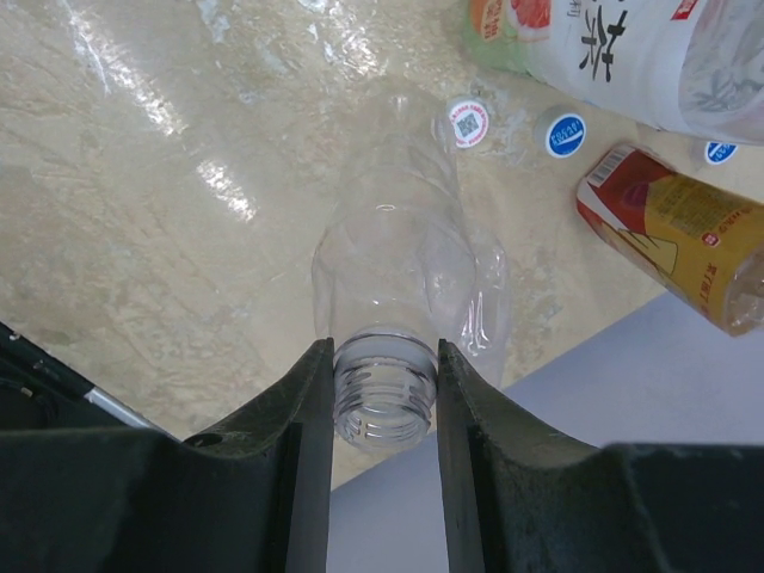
[request] A curtain is lowered over the photo from its top edge. Which of the small white cap at x=468, y=114 or the labelled juice bottle at x=690, y=233 gets covered first? Format: JSON
[reply] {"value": "the small white cap"}
[request] Scanning sideways across the image, starting from which edge, left or right, would the labelled juice bottle at x=690, y=233 turn up sooner? Format: JSON
[reply] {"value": "right"}
[request] Suppose the labelled juice bottle at x=690, y=233 is slid to the right in the camera's view while the gripper stays still. Relative to the gripper, is the labelled juice bottle at x=690, y=233 moving toward it or away from it? Format: JSON
[reply] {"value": "away from it"}
[request] Sweeping your gaze down the frame from its upper edge, which would you notice first, the small white cap at x=468, y=114 or the labelled juice bottle at x=690, y=233? Format: JSON
[reply] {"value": "the small white cap"}
